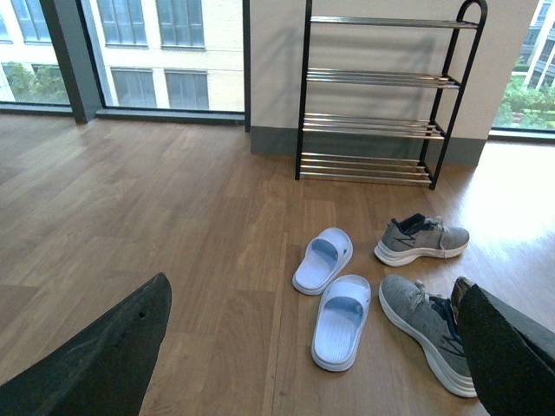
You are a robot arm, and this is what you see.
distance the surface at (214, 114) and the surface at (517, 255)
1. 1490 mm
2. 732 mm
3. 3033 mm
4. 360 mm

1. 1490 mm

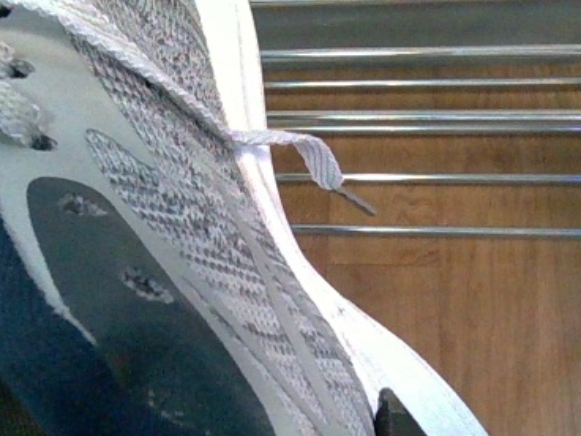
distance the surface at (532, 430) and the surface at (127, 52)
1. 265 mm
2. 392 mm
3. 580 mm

3. 580 mm

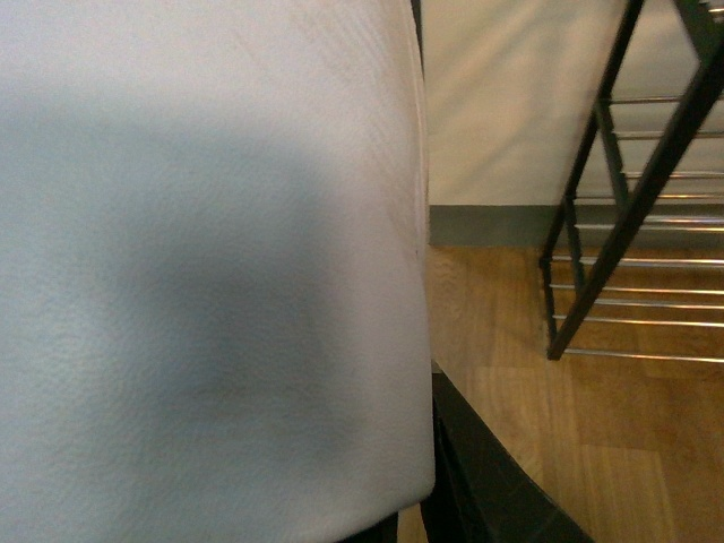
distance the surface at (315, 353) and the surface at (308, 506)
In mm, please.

20 mm

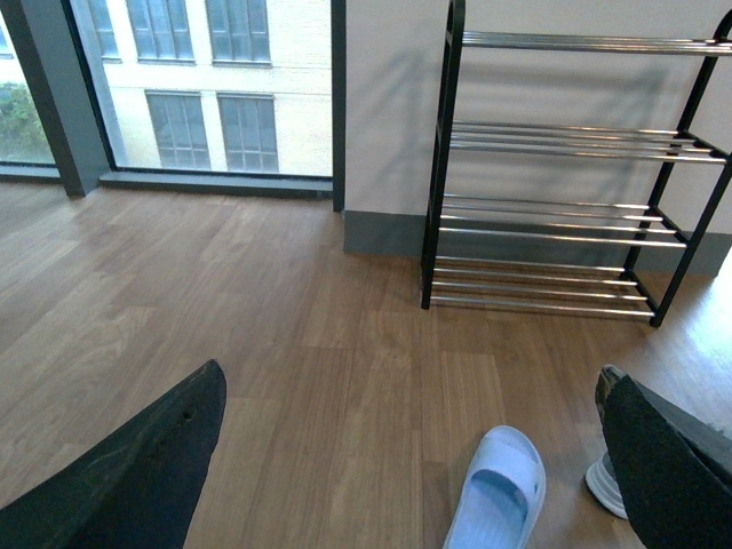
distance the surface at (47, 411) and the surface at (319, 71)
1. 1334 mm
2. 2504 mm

1. 1334 mm

